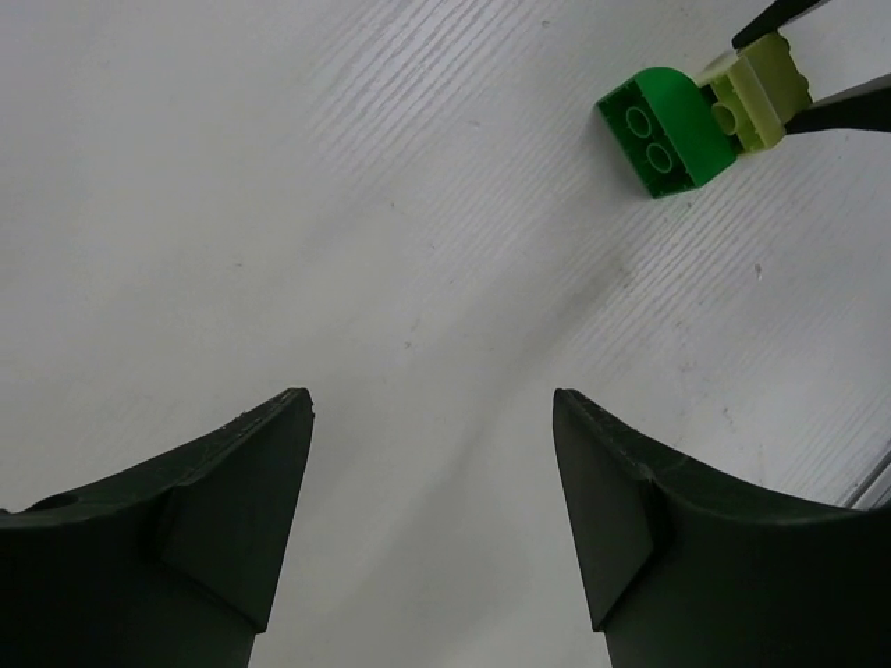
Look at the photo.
Suppose two copies of the small dark green lego at column 657, row 114 slid sideways at the same speed in opposite directions. Which way, left or right, is the one that exits the photo last going? Format: JSON Answer: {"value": "left"}
If the next step is backing off from the pale yellow-green curved lego at column 759, row 89, which way, right or left in the camera image, should the gripper head? Format: JSON Answer: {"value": "left"}
